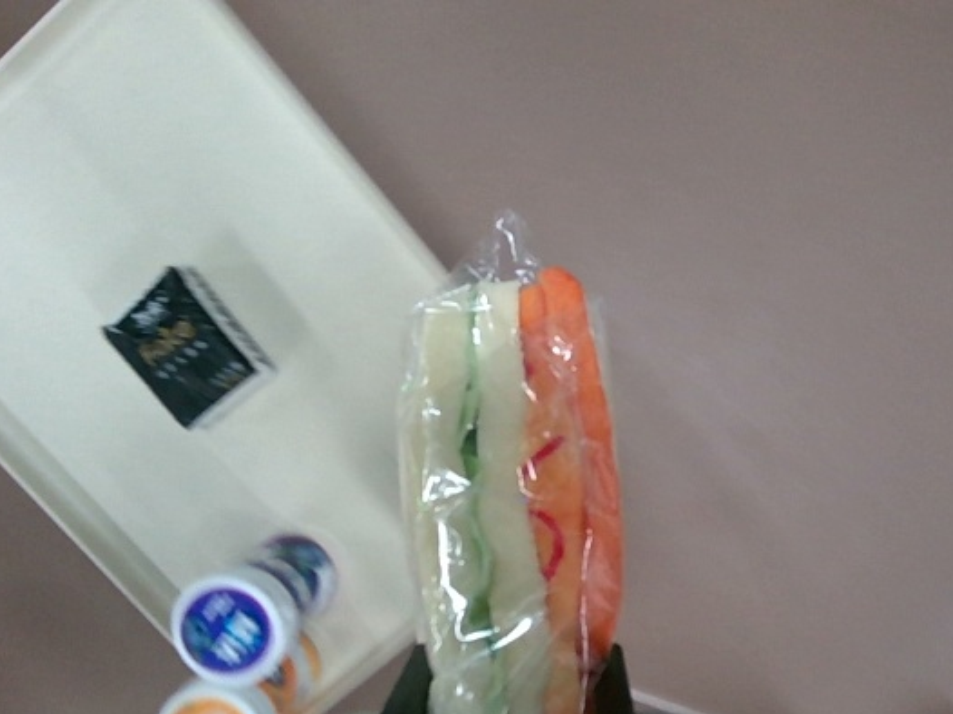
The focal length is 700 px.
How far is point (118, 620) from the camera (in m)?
0.422
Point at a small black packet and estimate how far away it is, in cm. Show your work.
Location: (178, 336)
Endpoints: (144, 296), (231, 401)
Apparent size = √((231 − 144)² + (401 − 296)²) = 136 px
Real size ≈ 7.1 cm
Depth = focal length × real size ÷ apparent size = 700 × 7.1 ÷ 136 = 36.5 cm
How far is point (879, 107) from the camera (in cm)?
38.1
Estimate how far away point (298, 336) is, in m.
0.398
